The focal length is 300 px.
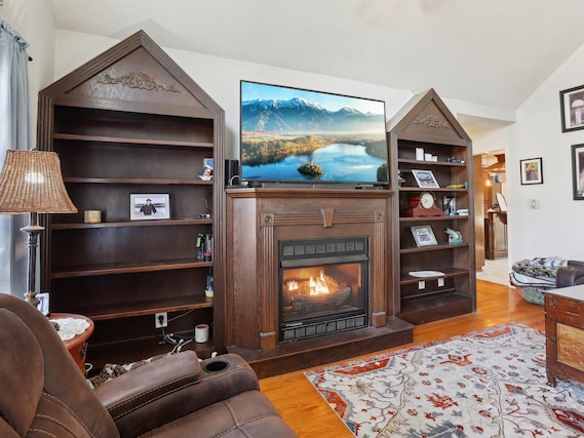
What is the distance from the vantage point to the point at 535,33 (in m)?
3.34

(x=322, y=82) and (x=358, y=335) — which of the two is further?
(x=322, y=82)

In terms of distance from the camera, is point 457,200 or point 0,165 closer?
point 0,165

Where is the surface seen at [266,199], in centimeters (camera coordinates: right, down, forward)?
(-20, -15, 236)

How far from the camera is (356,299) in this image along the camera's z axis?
280cm

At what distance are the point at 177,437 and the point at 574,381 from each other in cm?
243

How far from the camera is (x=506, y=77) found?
3862mm

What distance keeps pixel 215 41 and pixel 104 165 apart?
1439 millimetres

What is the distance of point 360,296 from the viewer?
2791 mm

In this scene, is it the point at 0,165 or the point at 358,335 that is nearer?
the point at 0,165

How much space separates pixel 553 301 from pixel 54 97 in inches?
143

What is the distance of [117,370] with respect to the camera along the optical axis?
209 cm

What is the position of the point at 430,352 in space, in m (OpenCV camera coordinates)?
(1.18, 1.13, 2.53)

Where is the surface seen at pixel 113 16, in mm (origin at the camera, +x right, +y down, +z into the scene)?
(-1392, -1577, 2347)

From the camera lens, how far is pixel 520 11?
3.03 m

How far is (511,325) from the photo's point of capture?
3.04m

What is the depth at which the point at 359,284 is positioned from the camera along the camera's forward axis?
280 centimetres

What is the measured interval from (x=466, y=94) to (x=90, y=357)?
4984mm

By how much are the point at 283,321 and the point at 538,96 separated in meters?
4.76

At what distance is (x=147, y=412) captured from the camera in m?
1.07

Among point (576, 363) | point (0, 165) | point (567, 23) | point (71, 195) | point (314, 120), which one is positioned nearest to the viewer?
point (0, 165)

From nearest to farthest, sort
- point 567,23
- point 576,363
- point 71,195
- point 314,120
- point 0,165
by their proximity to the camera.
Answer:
point 0,165, point 576,363, point 71,195, point 314,120, point 567,23

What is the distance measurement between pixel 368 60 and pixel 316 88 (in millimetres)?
627
